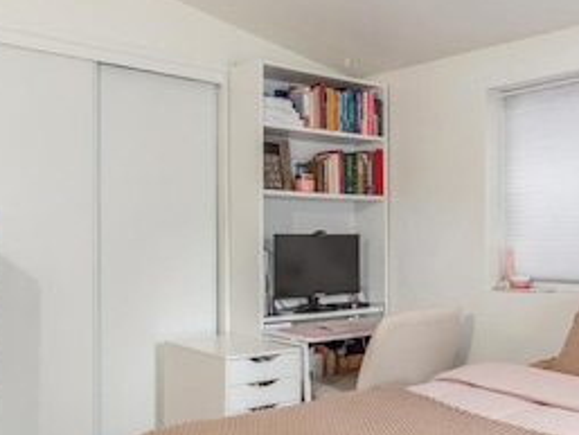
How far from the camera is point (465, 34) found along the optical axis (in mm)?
3288

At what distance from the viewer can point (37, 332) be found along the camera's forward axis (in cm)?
306

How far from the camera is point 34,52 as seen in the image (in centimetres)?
313

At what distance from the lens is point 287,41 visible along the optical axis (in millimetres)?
3755

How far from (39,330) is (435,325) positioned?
1620 millimetres

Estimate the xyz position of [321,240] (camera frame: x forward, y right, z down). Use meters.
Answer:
(3.71, 0.17, 0.12)

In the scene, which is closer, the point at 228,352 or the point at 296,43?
the point at 228,352

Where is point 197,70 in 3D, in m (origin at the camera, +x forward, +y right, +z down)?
(3.54, -0.42, -0.69)

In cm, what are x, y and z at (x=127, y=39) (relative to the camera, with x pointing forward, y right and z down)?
(335, -70, -78)

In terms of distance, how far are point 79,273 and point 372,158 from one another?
1589mm

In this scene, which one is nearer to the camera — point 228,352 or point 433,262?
point 228,352

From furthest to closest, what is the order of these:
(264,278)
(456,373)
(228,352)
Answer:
(264,278) > (228,352) > (456,373)

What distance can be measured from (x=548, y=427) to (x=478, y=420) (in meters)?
0.17

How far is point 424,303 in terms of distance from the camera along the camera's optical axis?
3661 mm

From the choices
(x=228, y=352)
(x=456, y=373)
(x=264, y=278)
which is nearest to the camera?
(x=456, y=373)

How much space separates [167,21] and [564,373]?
233cm

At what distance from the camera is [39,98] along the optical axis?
313cm

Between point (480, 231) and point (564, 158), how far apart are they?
50cm

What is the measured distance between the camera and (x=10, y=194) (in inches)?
120

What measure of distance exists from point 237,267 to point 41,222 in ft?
2.95

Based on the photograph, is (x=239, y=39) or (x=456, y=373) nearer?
(x=456, y=373)

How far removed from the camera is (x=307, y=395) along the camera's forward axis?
313cm

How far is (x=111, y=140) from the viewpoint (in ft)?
10.9
